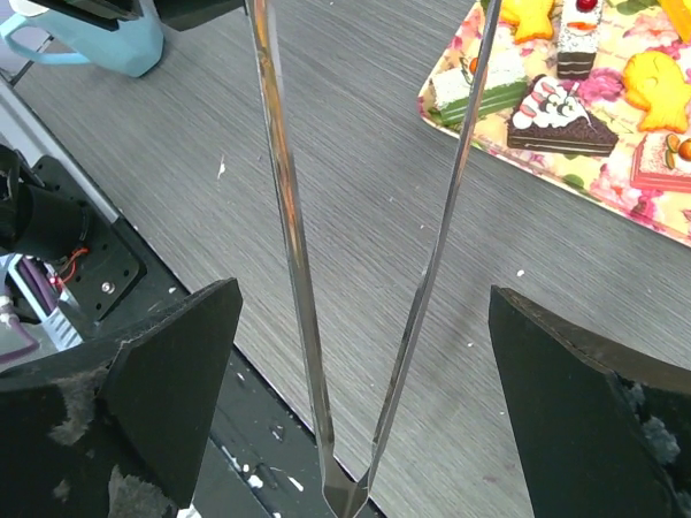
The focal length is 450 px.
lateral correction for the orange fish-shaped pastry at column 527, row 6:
Right
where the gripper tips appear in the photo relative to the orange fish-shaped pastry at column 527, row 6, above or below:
Below
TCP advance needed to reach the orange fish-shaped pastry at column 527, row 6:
0.277 m
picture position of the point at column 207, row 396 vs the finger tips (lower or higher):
Lower
